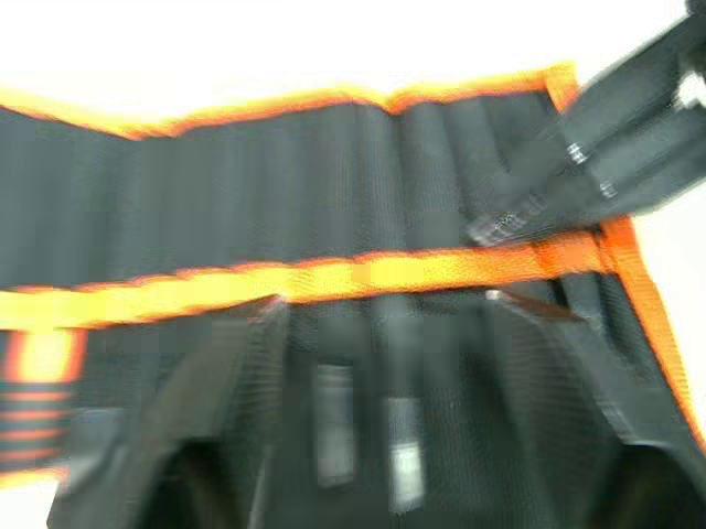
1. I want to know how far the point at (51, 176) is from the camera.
14.2 centimetres
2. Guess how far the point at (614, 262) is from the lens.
12.1 centimetres
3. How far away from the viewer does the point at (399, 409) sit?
9.8 centimetres
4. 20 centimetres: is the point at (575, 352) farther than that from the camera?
nope
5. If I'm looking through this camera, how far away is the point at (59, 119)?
15.4 centimetres
